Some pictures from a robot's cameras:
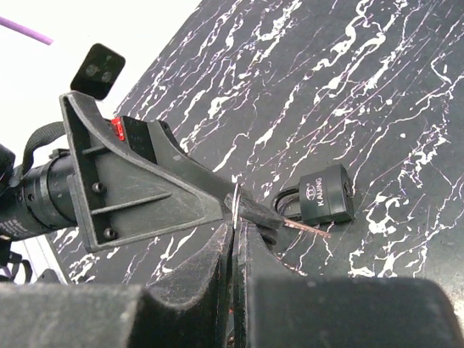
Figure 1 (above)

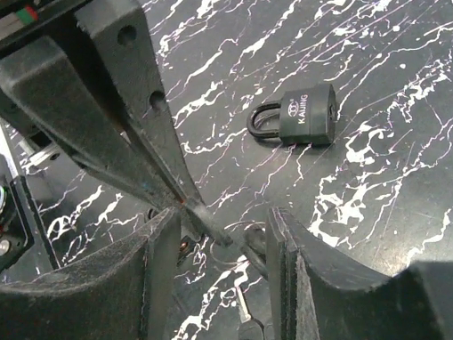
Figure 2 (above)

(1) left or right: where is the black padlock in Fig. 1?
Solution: Right.
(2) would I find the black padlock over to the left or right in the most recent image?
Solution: Right.
